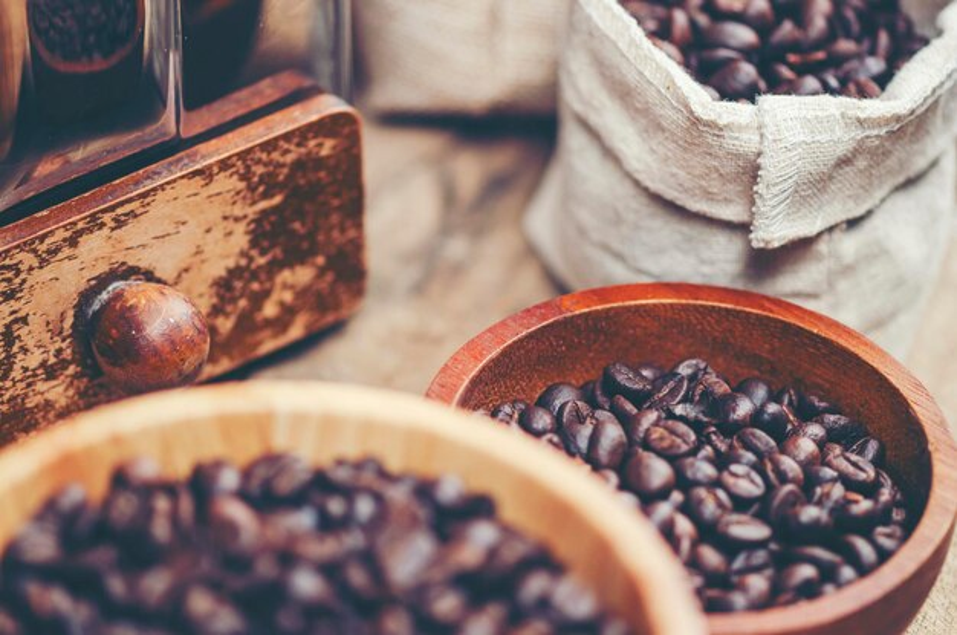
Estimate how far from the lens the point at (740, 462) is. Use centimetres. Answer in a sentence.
From where the picture was taken, the point at (740, 462) is about 29.3 cm away.

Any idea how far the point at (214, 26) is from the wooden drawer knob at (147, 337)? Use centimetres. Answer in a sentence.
From the point at (214, 26) to the wooden drawer knob at (147, 337) it is 6.5 cm.

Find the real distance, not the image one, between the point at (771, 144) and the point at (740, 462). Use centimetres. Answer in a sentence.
The point at (771, 144) and the point at (740, 462) are 6.6 cm apart.

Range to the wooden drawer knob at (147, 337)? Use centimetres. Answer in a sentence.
From the look of it, the wooden drawer knob at (147, 337) is 31.4 cm from the camera.

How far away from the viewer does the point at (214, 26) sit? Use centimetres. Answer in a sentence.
Looking through the camera, the point at (214, 26) is about 33.6 cm away.

